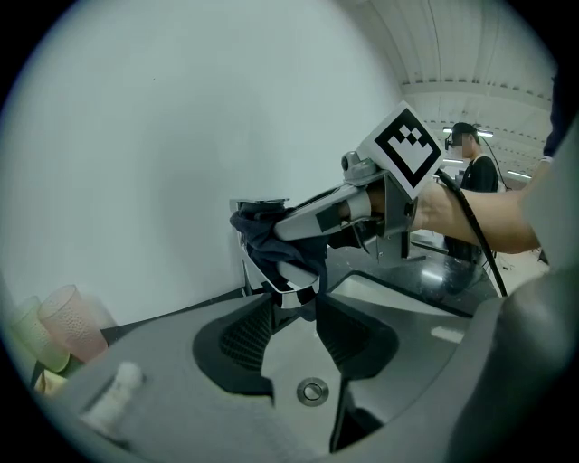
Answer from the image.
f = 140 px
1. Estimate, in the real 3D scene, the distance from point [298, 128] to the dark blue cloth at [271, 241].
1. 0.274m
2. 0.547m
1.
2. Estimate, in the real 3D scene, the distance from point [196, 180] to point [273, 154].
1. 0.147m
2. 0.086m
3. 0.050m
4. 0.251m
1.
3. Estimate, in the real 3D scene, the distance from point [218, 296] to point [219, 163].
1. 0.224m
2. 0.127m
1.
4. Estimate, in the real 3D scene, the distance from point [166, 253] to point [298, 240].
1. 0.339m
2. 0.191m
2.
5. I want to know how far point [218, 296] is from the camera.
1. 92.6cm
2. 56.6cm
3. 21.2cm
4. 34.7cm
3.
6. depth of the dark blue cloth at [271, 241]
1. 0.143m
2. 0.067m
1.
